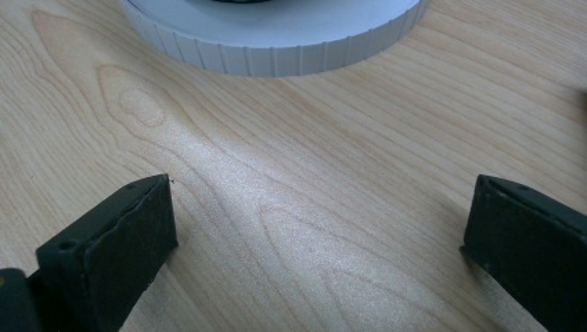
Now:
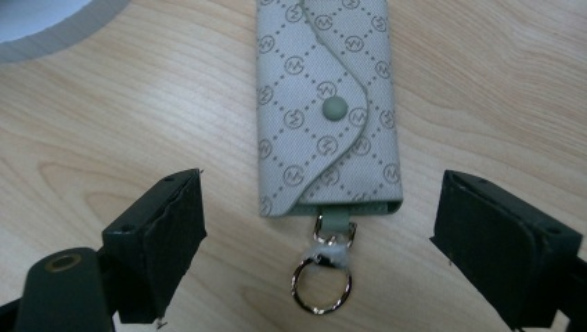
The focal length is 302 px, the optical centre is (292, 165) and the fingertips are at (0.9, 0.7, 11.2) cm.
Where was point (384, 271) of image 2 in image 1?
out of view
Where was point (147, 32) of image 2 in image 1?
[419, 75]
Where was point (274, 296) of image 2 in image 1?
out of view
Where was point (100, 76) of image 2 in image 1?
[358, 111]
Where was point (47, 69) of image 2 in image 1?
[290, 91]
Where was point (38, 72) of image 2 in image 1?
[278, 92]
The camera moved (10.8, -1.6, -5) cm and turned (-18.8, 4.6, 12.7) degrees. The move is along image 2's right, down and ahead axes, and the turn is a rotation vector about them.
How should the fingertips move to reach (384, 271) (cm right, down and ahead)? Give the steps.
In image 1: out of view, so can't triangulate
Estimated depth ≈ 14.2 cm
Right of the camera = (x - centre x) · depth / focal length = (384 - 292) · 14.2 / 302 = 4.3 cm
Down from the camera = (y - centre y) · depth / focal length = (271 - 165) · 14.2 / 302 = 5.0 cm
From the fingertips = (right, down, depth) - fingertips = (4.3, 5.0, 14.2) - (0.9, 0.7, 11.2) = (3.4, 4.3, 3.0) cm
Between the fingers? no
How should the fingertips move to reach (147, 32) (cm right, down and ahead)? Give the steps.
In image 1: (419, 75)
Lens distortion: small
Without the rotation = (419, 75) rotated by (18.8, -4.6, -12.7) degrees = (374, -73)
Parallax in x = 374 - 147 = 227 px
Pixels from centre = 374 - 292 = 82 px
Depth = (focal length · move right - pixels from centre · move ahead) / parallax = (302 · 10.8 - 82 · (-5)) / 227 = (3261.6 - (-410)) / 227 = 3671.6 / 227 = 16.2 cm
Right of the camera = (x - centre x) · depth / focal length = (147 - 292) · 16.2 / 302 = -7.8 cm
Down from the camera = (y - centre y) · depth / focal length = (32 - 165) · 16.2 / 302 = -7.1 cm
From the fingertips = (right, down, depth) - fingertips = (-7.8, -7.1, 16.2) - (0.9, 0.7, 11.2) = (-8.7, -7.8, 5.0) cm
Between the fingers? no
